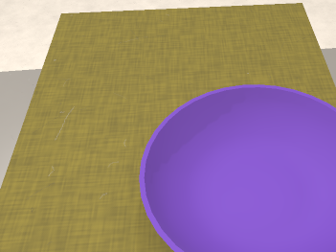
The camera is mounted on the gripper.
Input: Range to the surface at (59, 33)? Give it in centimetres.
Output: Depth: 39.0 cm.
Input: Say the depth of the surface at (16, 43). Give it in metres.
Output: 1.709 m, roughly.
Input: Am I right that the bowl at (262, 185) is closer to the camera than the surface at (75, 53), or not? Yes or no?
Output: Yes.
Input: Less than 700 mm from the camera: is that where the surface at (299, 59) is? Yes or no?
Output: Yes.
